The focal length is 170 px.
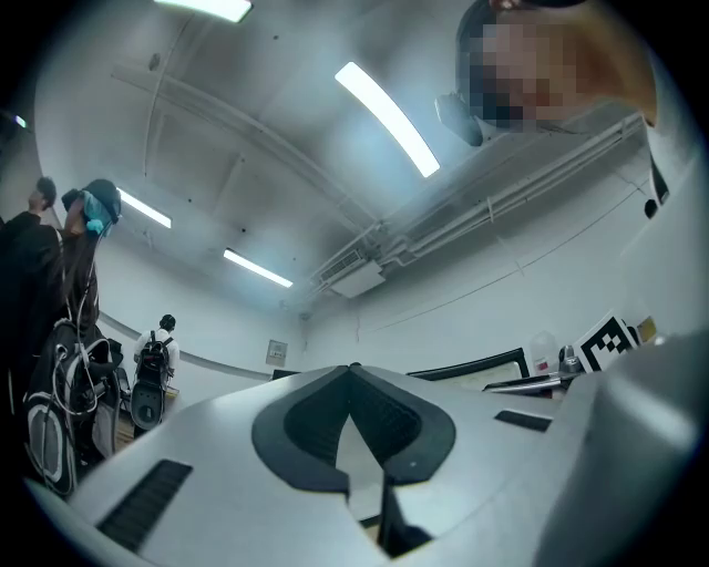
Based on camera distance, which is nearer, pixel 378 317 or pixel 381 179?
pixel 381 179

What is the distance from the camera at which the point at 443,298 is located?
226.2 cm

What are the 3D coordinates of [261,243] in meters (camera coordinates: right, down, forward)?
(-1.700, -0.747, 2.812)

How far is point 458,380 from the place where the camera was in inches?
16.81

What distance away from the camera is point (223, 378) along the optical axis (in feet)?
8.528

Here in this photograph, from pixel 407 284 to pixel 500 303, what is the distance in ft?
4.823

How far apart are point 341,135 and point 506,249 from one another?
2618 millimetres

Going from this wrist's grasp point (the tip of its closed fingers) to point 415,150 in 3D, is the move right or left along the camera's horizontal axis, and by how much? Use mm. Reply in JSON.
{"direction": "right", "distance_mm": 547}

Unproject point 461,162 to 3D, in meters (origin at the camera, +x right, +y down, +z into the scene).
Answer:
(1.167, -1.325, 1.400)

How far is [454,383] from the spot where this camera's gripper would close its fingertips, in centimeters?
50.7

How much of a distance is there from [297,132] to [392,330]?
10.275 feet

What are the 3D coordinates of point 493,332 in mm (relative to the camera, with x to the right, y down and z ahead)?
(1674, 595, 1627)

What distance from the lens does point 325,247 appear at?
3052 millimetres

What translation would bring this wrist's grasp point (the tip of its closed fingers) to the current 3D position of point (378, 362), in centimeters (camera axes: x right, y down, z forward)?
(38.8, 125.6, 247.8)

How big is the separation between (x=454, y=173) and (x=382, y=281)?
209.0cm

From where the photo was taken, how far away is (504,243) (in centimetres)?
184.4

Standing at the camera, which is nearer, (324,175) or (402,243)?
(324,175)

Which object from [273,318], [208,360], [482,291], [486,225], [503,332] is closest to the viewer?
[503,332]

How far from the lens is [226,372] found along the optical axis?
2690 millimetres

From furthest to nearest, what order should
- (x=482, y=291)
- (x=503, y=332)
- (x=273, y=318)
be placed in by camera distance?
(x=273, y=318), (x=482, y=291), (x=503, y=332)

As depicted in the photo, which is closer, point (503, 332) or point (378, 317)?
point (503, 332)

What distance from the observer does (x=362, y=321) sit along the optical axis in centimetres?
317.8

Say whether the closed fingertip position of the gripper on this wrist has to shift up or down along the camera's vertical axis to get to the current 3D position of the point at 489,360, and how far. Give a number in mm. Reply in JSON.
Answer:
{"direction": "down", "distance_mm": 191}

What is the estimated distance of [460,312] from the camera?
201.4 cm

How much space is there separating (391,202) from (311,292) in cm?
241.2

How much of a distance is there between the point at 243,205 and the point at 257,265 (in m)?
0.988

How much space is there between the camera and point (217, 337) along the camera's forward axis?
2.798 m
